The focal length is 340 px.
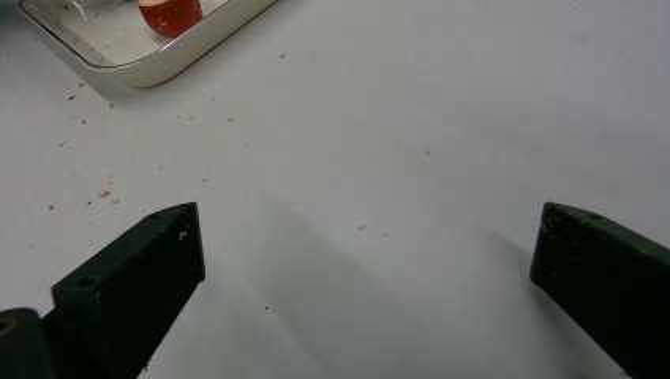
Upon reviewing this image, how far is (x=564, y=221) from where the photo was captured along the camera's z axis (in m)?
0.074

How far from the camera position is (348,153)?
133 mm

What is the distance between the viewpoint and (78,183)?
148mm

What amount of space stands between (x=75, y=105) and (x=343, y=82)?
14.2cm

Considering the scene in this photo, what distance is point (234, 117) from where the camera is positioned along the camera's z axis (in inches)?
6.05

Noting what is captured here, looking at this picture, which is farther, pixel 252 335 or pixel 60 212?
pixel 60 212

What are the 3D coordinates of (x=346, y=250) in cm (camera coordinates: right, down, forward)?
(0.4, 2.0, 11.2)

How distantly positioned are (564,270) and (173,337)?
110 millimetres

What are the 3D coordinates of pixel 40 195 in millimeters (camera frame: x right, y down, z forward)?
(-128, 3, 148)

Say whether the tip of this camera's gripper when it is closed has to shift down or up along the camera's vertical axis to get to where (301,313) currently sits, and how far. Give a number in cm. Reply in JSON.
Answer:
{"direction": "down", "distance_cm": 3.1}

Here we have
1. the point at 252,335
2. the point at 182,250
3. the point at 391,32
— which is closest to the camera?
the point at 182,250

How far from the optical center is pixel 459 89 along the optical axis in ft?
0.461

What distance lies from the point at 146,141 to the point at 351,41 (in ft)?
0.352

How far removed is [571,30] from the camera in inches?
5.79

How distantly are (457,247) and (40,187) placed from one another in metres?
0.175

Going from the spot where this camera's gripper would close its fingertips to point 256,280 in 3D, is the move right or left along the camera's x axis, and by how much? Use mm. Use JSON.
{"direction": "left", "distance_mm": 34}

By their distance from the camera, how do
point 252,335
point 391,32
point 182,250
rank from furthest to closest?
point 391,32 > point 252,335 > point 182,250

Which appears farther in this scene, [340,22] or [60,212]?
[340,22]

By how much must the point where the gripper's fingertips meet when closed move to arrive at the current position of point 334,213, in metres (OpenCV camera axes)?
(-0.009, 0.002, 0.008)

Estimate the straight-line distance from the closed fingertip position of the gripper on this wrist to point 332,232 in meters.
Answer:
0.013

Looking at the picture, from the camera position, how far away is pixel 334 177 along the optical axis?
12.8 cm

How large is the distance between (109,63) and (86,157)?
6.4cm

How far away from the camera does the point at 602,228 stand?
68 mm

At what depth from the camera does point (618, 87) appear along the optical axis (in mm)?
128

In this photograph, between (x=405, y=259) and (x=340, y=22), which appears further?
(x=340, y=22)

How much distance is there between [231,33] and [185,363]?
163mm

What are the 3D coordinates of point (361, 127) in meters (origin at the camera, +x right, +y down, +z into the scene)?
(0.011, -0.025, 0.139)
